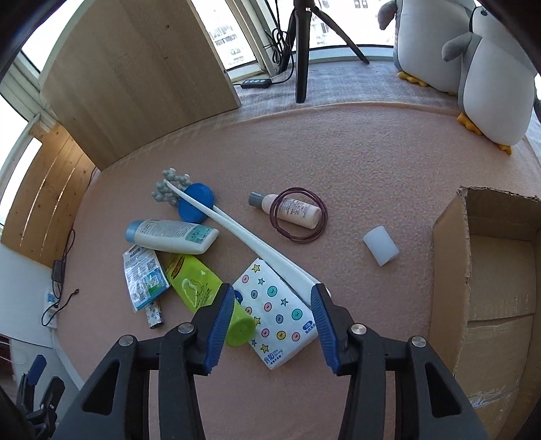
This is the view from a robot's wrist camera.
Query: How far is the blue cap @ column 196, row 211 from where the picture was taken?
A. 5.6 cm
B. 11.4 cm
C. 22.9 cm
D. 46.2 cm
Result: C
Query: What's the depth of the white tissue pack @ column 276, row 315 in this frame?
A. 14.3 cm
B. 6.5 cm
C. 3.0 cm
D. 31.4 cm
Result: A
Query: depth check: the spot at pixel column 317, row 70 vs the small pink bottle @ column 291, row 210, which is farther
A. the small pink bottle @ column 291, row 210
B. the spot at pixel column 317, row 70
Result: B
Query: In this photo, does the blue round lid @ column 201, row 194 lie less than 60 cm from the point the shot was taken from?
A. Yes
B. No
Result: A
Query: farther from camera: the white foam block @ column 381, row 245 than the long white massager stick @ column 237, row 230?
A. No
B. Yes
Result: A
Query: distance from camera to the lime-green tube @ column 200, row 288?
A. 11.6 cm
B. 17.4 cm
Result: B
